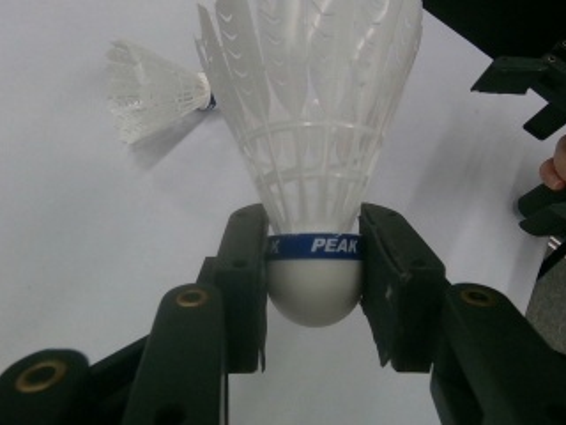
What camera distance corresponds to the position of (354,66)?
0.267 ft

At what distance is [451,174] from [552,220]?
0.134 meters

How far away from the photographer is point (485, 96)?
1.238 ft

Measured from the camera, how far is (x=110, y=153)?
0.249 metres

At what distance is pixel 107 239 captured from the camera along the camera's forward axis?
8.98 inches

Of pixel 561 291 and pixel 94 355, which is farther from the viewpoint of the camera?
pixel 561 291

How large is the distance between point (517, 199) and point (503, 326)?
0.324m

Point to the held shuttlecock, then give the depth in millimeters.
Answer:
[312,177], 84 millimeters

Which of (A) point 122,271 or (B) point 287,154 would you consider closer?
(B) point 287,154

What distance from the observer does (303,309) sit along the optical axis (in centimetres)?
8.9

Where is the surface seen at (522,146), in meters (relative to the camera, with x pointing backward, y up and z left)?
(-0.366, 0.063, -0.227)

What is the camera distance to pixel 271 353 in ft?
0.760

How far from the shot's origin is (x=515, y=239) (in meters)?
0.321

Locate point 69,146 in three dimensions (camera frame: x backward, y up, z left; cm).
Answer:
(-24.3, 4.3, 13.7)

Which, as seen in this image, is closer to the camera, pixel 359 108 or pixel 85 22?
pixel 359 108

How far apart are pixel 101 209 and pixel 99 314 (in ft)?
0.207

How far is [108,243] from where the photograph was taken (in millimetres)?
228

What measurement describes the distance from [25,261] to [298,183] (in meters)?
0.197
